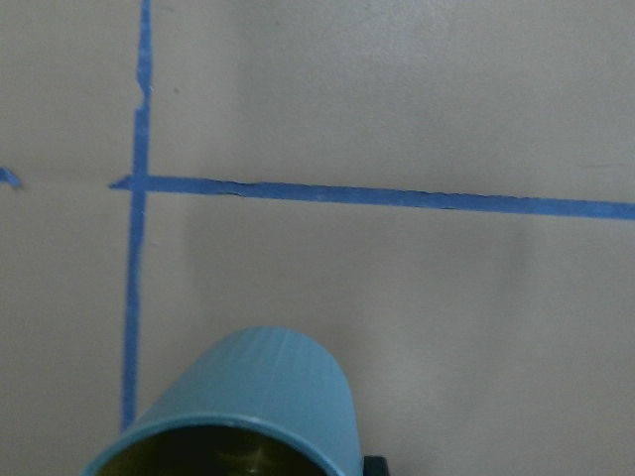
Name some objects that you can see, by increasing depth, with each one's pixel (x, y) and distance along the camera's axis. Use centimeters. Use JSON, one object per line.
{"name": "blue tape", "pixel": [144, 66], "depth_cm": 28.1}
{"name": "blue tape", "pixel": [152, 183], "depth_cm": 28.3}
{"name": "blue tape", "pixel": [6, 176], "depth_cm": 28.8}

